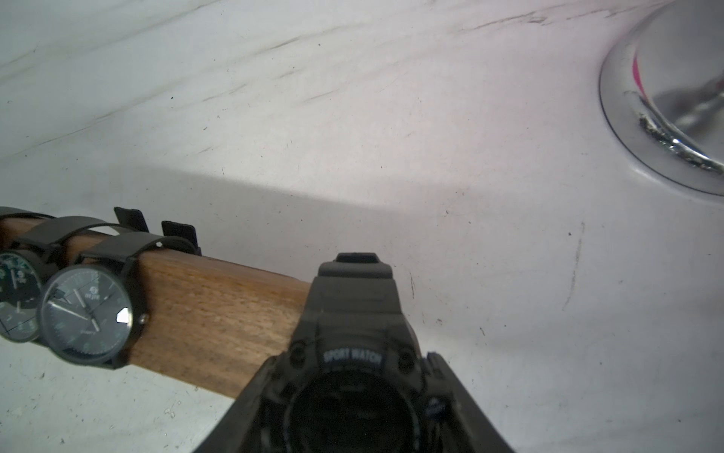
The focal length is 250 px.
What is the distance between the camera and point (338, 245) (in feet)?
0.645

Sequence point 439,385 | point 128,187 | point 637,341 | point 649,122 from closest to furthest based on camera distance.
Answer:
point 439,385 → point 637,341 → point 649,122 → point 128,187

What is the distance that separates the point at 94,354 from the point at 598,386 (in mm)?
271

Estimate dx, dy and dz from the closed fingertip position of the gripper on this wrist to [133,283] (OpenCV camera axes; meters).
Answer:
(-0.097, -0.027, 0.017)

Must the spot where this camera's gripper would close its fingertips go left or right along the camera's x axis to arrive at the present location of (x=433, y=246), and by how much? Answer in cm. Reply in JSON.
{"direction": "right", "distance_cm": 6.0}

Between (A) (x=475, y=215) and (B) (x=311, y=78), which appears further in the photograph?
(B) (x=311, y=78)

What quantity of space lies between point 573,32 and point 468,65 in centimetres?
9.5

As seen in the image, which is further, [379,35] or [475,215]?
[379,35]

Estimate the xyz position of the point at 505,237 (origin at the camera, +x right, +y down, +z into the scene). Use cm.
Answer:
(11.3, 0.8, 18.5)

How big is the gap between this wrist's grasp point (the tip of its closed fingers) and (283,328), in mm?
32

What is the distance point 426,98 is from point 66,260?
0.256 m

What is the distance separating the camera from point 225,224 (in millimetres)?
211

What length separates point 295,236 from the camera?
0.202 metres

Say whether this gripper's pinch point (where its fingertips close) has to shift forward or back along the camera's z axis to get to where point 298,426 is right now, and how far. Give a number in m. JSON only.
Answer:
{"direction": "back", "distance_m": 0.028}

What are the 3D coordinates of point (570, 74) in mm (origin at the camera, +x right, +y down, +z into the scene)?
(185, -118, 213)

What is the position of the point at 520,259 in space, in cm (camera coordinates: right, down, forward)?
(12.0, 2.2, 18.0)

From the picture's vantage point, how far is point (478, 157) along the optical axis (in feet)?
0.665

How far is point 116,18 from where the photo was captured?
29.0 centimetres

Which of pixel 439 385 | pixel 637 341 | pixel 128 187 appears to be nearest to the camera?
pixel 439 385

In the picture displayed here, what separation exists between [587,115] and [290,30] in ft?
0.906

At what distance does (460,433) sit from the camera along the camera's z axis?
0.064 meters

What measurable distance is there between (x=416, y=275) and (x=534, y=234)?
90 mm

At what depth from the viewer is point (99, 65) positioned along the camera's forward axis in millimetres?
274

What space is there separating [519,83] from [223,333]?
0.900ft

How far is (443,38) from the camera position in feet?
0.775

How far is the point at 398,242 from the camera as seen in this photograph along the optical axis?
19.2 cm

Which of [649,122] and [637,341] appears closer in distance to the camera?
[637,341]
